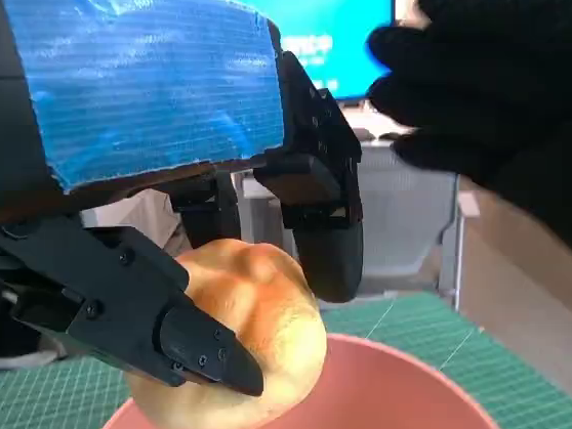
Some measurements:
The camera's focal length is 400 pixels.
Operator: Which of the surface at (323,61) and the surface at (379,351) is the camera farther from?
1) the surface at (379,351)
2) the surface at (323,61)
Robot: 2) the surface at (323,61)
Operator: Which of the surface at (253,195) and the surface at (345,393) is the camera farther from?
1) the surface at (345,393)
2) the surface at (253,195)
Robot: 2) the surface at (253,195)
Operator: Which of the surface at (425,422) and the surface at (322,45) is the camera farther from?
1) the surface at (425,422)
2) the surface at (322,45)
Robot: 2) the surface at (322,45)
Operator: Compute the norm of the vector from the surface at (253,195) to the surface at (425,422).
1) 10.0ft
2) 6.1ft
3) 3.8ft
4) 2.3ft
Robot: 3) 3.8ft
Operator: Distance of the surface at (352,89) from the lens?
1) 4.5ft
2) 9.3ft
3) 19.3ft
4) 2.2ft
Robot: 1) 4.5ft
